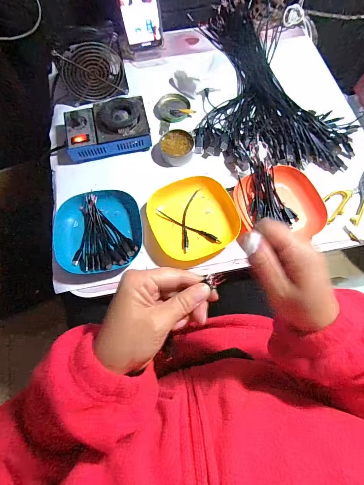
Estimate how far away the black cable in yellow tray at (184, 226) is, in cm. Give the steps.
Endpoints: (196, 190), (184, 253)
Actual span ≈ 10.9 cm
Span in pixels = √((196 - 184)² + (253 - 190)²) = 64 px
Focal length ≈ 270 px
Distance = focal length · actual span / span in pixels = 270 · 10.9 / 64 = 46.0 cm
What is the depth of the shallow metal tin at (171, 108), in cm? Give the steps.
Endpoints: (156, 106), (190, 106)
Actual span ≈ 7.0 cm
Span in pixels = 190 - 156 = 34 px
Distance = focal length · actual span / span in pixels = 270 · 7.0 / 34 = 55.6 cm
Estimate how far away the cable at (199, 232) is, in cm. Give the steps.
Endpoints: (156, 211), (221, 243)
Actual span ≈ 12.0 cm
Span in pixels = √((221 - 156)² + (243 - 211)²) = 72 px
Distance = focal length · actual span / span in pixels = 270 · 12.0 / 72 = 45.0 cm
